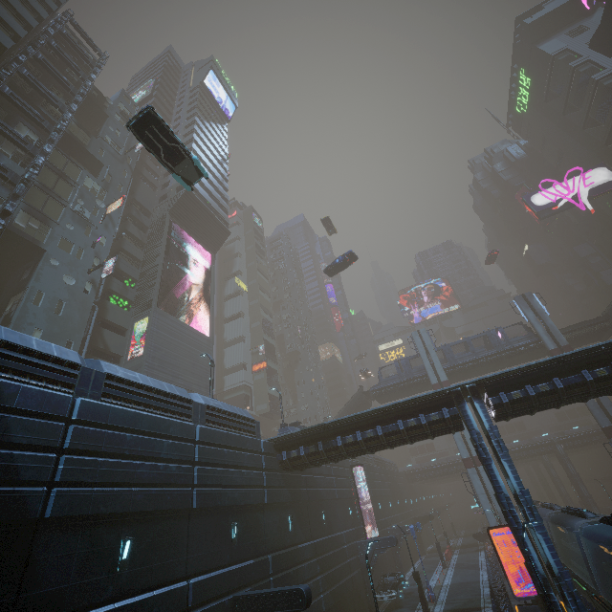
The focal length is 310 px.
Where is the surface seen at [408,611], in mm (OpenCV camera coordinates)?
(8267, 24571, 24609)

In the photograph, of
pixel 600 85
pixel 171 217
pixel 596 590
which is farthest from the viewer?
pixel 600 85

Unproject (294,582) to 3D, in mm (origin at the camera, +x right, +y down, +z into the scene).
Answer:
(-691, 16002, 17688)

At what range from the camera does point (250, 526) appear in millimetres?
16469

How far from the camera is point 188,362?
108 ft

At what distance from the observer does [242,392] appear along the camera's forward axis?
186 ft

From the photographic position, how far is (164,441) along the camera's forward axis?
13383 mm

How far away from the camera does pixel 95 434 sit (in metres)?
10.9

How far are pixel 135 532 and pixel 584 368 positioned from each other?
21.9 m

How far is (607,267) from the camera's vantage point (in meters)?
64.9

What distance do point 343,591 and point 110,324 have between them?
30038 millimetres

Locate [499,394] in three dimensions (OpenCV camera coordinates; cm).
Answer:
(1070, 489, 1691)

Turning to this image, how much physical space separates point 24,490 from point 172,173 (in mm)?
15178

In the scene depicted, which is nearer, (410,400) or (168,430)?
(168,430)

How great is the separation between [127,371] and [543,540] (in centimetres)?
2029

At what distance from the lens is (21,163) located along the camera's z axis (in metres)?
25.8

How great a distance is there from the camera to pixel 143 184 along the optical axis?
42375mm

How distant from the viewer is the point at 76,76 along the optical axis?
35.2 m

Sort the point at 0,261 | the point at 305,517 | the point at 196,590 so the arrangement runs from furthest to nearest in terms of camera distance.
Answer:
the point at 0,261 → the point at 305,517 → the point at 196,590

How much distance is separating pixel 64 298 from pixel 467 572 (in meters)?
47.9

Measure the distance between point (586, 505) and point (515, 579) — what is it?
34.4m

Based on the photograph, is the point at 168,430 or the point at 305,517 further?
the point at 305,517

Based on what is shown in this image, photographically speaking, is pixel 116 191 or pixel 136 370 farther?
pixel 116 191
